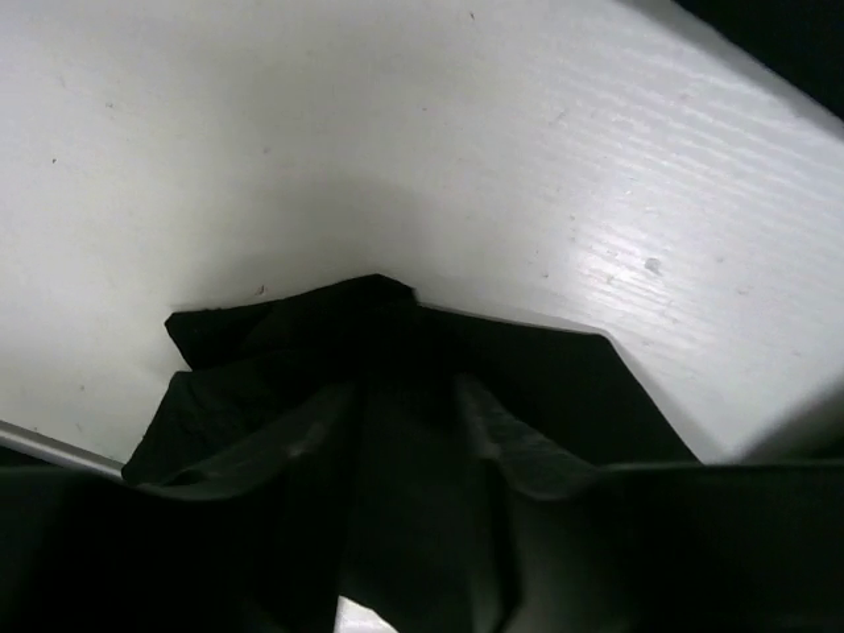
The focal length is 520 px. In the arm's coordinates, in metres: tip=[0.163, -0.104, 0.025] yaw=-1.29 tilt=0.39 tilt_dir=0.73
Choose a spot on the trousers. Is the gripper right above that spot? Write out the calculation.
Trousers: at (375, 329)
Spot straight below the gripper: (409, 369)
Offset right in the image ≈ -0.010 m
Offset up in the image ≈ 0.012 m
Image right, in the arm's axes = (cos(yaw), sin(yaw)) = (cos(-1.29), sin(-1.29)) = (0.277, -0.961)
Image up, in the arm's axes = (-sin(yaw), cos(yaw)) = (0.961, 0.277)
Move = offset right · image right + offset up · image up = -0.010 · (0.277, -0.961) + 0.012 · (0.961, 0.277) = (0.009, 0.013) m
Target = tip + move = (0.163, -0.104) + (0.009, 0.013) = (0.172, -0.091) m
Length of the move = √(0.009² + 0.013²) = 0.016 m
Lined up (within 0.02 m)? 0.016 < 0.02, so yes
